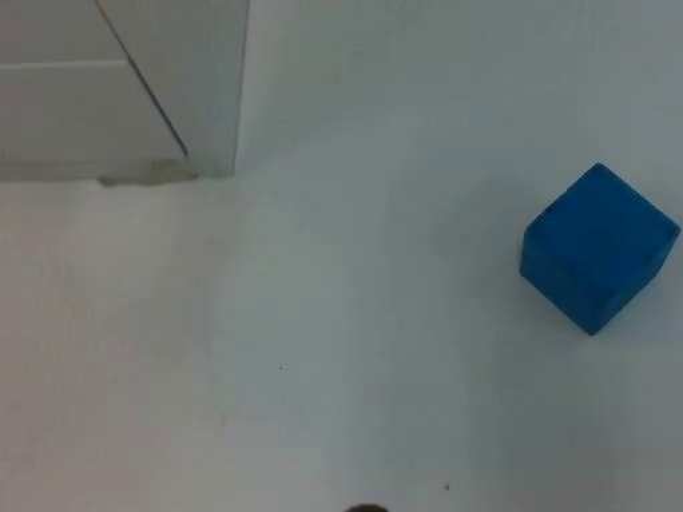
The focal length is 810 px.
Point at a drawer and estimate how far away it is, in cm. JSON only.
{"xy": [75, 112], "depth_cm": 37.5}
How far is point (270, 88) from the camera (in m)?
0.446
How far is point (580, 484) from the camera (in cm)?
36.6
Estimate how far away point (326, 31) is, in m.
0.457
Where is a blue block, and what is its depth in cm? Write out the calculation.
Position in the image: (602, 242)
Opposite edges: (549, 299), (640, 196)
Span in pixels = √((640 - 549)² + (299 - 196)²) = 137 px
True span ≈ 6.4 cm
Distance from the camera = focal length × true span / span in pixels = 810 × 6.4 / 137 = 37.8 cm
